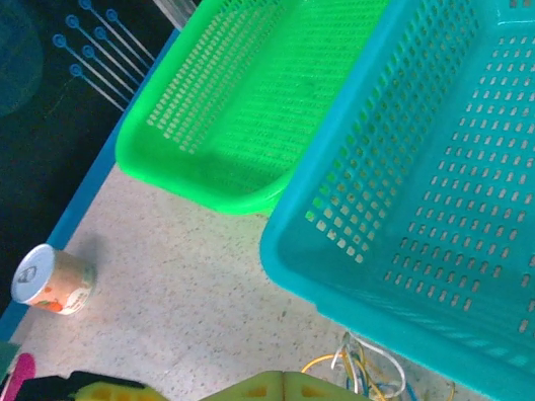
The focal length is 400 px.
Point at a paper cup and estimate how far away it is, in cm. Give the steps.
Location: (53, 281)
Opposite edges: (18, 267), (87, 297)
Size in pixels = √((87 - 18)² + (297 - 267)²) = 75 px
Physical size ≈ 9.1 cm
Depth = focal length × physical size / size in pixels = 400 × 9.1 / 75 = 48.5 cm
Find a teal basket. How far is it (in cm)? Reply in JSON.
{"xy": [436, 225], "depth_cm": 31.6}
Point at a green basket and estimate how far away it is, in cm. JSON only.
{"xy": [224, 119], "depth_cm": 49.9}
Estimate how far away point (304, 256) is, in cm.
26.8
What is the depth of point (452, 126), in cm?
34.4
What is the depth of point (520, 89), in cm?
32.8
